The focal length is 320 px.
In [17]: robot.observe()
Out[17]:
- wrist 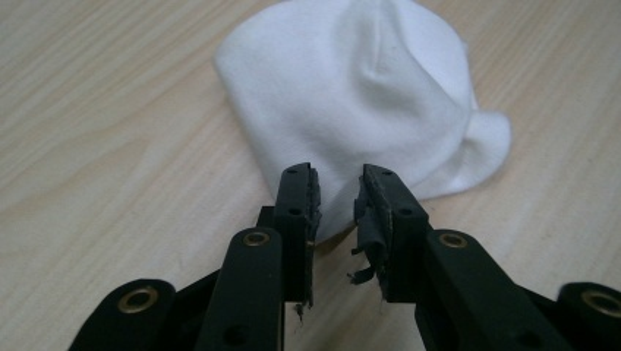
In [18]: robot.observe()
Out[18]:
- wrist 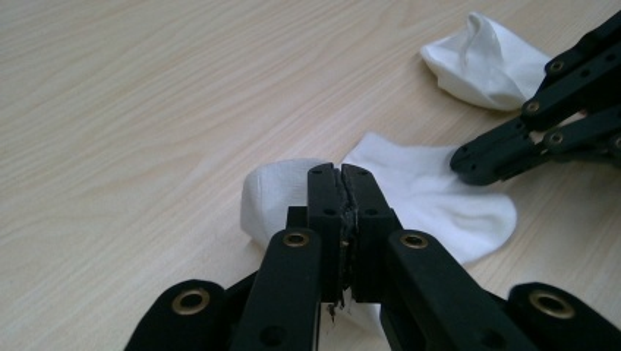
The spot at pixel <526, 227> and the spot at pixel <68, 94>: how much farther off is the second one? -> 4.1 cm.
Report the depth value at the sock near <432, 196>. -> 17.8 cm.
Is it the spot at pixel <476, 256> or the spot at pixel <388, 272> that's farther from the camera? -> The spot at pixel <476, 256>.
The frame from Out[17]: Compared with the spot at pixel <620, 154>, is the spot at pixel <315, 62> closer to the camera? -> Yes.
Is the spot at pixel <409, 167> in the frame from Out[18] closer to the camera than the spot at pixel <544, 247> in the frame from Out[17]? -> No.
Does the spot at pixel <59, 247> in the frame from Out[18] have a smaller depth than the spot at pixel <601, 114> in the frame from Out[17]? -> No.
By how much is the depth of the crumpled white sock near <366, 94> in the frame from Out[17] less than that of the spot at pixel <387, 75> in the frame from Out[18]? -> 14.6 cm.
